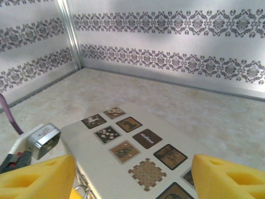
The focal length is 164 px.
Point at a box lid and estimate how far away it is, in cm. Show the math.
Location: (124, 137)
Edges: (67, 151), (210, 151)
Size in pixels = 210 - 67 = 143 px
True size ≈ 23.0 cm
Depth = focal length · true size / size in pixels = 164 · 23.0 / 143 = 26.4 cm
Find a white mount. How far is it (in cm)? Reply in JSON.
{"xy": [23, 141], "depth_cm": 20.9}
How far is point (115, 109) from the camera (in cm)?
36.2
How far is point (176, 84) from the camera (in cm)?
64.1
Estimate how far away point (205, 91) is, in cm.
54.6
